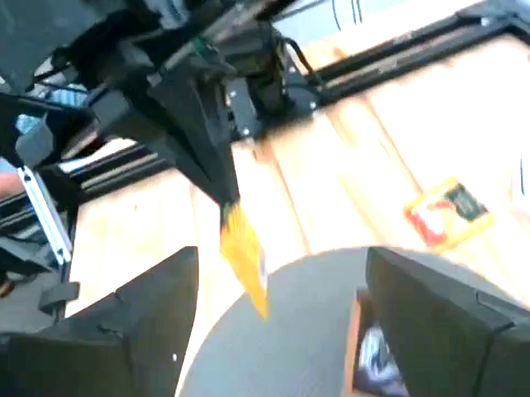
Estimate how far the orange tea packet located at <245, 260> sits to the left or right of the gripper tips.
1.4cm left
